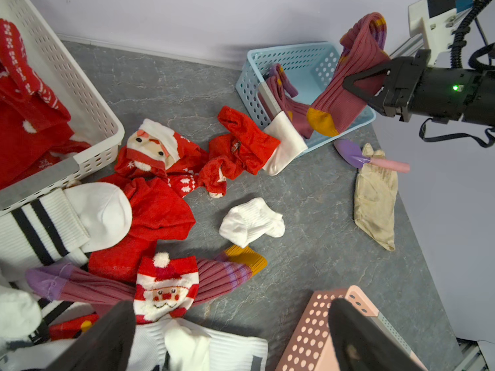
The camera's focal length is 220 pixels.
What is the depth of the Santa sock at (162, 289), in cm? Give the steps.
True size ≈ 7.5 cm
Edge pixels: (136, 286), (196, 293)
Apparent size = sqrt((196 - 136)^2 + (293 - 286)^2) = 60 px
Distance = focal length * true size / apparent size = 220 * 7.5 / 60 = 27.5 cm
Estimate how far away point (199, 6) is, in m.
0.402
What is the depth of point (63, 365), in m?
0.063
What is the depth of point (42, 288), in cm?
22.0
